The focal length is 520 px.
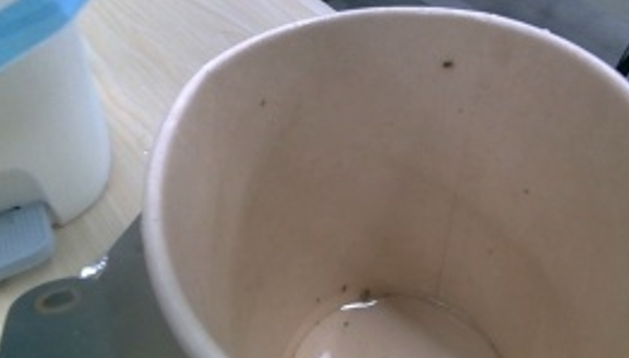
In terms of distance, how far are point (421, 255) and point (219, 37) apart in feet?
1.274

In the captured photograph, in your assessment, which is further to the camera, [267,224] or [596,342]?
[267,224]

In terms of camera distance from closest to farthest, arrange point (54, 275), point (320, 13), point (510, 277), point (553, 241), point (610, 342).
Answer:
point (610, 342), point (553, 241), point (510, 277), point (54, 275), point (320, 13)

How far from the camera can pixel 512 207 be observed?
0.123 metres

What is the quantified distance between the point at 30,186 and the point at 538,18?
1859 mm

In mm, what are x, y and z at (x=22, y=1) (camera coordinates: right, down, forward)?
(-111, -68, 202)

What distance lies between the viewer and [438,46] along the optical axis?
10.3 cm

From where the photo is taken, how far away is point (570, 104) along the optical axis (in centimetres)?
9.1

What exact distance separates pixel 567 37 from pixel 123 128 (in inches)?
67.71

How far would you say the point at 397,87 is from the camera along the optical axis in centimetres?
11.5

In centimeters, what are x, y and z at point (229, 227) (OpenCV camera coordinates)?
(-1.6, 0.9, 9.9)

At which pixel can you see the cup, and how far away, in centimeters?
(414, 186), 14.2 centimeters

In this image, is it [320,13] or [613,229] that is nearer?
[613,229]

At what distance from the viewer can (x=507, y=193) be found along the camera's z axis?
12.2cm

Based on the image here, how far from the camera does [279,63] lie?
0.097 m

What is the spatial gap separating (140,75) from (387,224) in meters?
0.356

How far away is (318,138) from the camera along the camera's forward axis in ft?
0.401

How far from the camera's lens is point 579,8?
1.849m
